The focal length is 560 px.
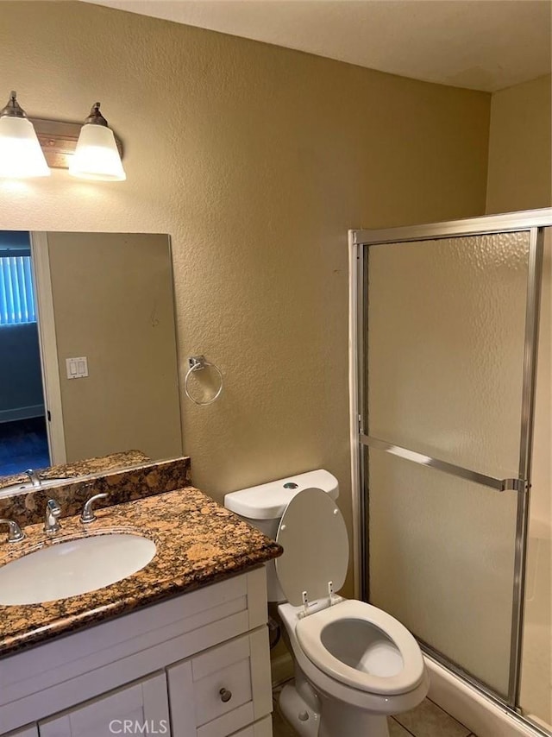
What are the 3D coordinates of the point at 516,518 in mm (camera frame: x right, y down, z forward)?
(772, 481, 1806)

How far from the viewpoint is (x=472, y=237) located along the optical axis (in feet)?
6.05

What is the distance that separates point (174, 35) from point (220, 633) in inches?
67.1

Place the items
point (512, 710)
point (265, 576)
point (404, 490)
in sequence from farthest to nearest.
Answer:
point (404, 490)
point (512, 710)
point (265, 576)

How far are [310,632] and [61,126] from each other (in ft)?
5.44

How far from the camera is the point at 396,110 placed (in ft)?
7.34

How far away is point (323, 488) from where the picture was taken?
2053mm

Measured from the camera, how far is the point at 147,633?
4.20 feet

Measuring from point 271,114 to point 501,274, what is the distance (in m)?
0.94

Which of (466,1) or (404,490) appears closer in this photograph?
(466,1)

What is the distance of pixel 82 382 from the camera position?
1.68 metres

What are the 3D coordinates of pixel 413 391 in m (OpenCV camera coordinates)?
(0.53, 0.09, 2.15)

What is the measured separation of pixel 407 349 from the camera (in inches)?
85.3

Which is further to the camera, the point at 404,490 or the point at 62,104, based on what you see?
the point at 404,490

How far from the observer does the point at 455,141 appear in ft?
7.97

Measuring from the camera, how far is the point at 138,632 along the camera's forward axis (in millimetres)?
1267

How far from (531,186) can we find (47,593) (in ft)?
7.62

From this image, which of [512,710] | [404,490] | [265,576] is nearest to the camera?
[265,576]

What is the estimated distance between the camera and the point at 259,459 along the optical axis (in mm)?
2070

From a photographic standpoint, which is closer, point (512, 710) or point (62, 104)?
point (62, 104)

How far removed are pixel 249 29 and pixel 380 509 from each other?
71.9 inches

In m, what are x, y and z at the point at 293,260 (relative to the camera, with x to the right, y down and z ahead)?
(0.06, -0.40, 2.06)

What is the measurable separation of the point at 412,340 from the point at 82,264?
121cm
